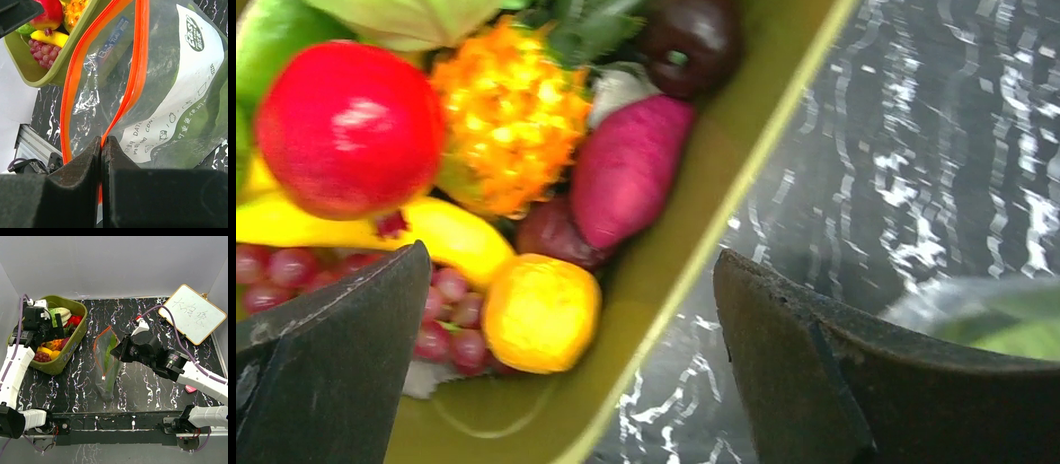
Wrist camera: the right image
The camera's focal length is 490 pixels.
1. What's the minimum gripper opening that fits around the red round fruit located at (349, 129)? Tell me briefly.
0.068 m, roughly.
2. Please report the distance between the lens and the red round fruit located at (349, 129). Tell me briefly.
Looks like 0.172 m.
